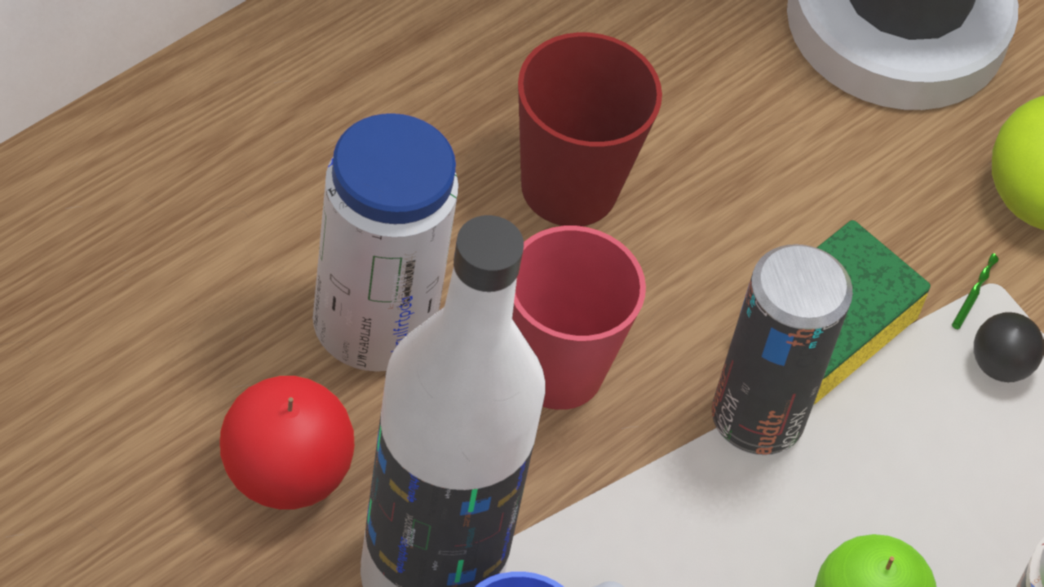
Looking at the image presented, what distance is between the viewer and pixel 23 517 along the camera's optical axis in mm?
1505

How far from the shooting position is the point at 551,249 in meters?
1.552

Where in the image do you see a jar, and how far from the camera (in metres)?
[382, 236], 1.470 metres

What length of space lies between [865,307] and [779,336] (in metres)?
0.135

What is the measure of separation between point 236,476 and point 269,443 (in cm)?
3.0

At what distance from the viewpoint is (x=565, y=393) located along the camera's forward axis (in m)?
1.562

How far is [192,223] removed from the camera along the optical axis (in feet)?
5.328

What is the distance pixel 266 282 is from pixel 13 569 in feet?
0.742

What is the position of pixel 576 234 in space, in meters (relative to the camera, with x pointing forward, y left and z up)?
(1.546, -0.029, 0.032)

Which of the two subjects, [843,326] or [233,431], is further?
[843,326]

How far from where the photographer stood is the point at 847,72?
67.53 inches

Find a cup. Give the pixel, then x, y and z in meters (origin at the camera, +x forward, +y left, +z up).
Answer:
[576, 302], at (1.585, -0.030, -0.005)

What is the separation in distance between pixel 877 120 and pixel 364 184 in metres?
0.396

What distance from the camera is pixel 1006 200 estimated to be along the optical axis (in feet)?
5.465

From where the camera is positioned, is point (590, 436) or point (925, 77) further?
point (925, 77)

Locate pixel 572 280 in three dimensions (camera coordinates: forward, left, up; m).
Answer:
(1.573, -0.028, 0.007)

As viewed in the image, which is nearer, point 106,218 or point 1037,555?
point 1037,555

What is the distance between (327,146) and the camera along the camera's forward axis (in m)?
1.666

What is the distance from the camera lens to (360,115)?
5.516 feet
